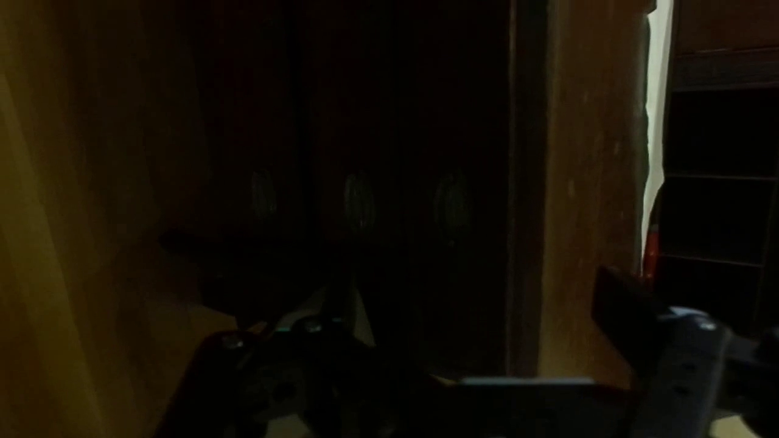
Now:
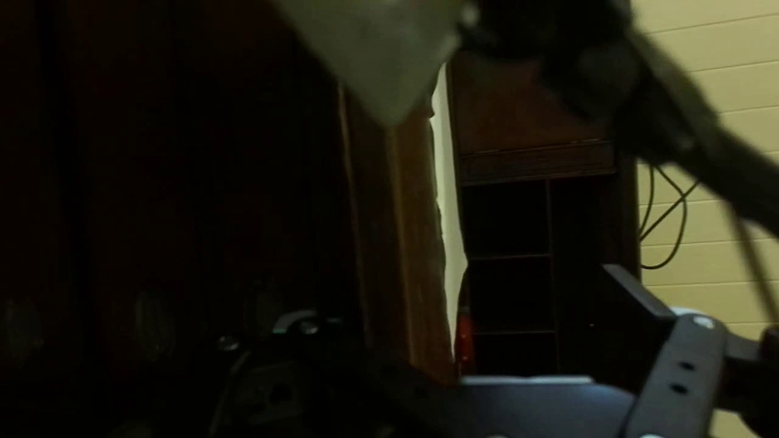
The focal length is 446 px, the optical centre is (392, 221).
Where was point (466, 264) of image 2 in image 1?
[662, 180]
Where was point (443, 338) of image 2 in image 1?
[632, 251]
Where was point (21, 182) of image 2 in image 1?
[262, 76]
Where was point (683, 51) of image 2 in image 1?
out of view
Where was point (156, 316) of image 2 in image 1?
[360, 197]
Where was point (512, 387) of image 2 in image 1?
on the gripper
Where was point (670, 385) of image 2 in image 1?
on the gripper
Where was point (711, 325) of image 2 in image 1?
on the gripper
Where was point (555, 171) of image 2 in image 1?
out of view
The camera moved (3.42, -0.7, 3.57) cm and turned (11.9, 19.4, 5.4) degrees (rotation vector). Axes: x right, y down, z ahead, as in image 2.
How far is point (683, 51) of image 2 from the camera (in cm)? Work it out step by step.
Same point in image 1: out of view, so can't triangulate
Estimated depth: about 83.2 cm
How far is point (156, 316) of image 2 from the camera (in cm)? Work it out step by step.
Same point in image 1: (360, 197)
Lens distortion: small
Corrected for the turn = (360, 197) rotated by (-11.9, -19.4, -5.4) degrees = (199, 304)
Disparity in x = 199 - 156 = 43 px
Pixels from centre = 199 - 392 = -193 px
Depth = (focal length * move right - pixels from centre * move ahead) / disparity = (446 * 3.42 - (-193) * 3.57) / 43 = (1525.32 - (-689.01)) / 43 = 2214.33 / 43 = 51.5 cm
